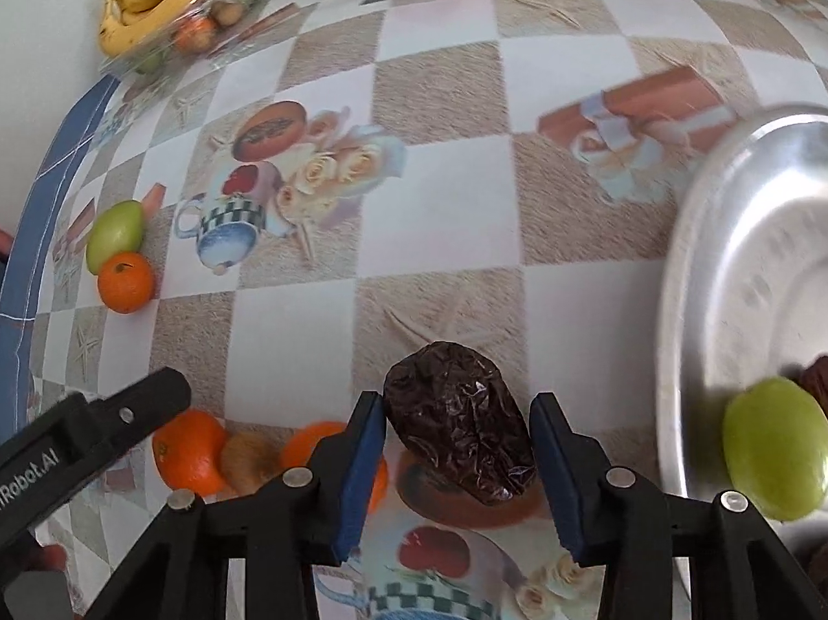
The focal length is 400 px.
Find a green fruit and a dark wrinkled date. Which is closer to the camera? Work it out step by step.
Green fruit: at (777, 439), depth ≈ 8.2 cm
Dark wrinkled date: at (450, 406), depth ≈ 10.3 cm
Comparison: 8.2 < 10.3
Answer: green fruit
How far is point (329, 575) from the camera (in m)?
0.122
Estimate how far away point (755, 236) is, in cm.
12.3
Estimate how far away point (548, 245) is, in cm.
14.3
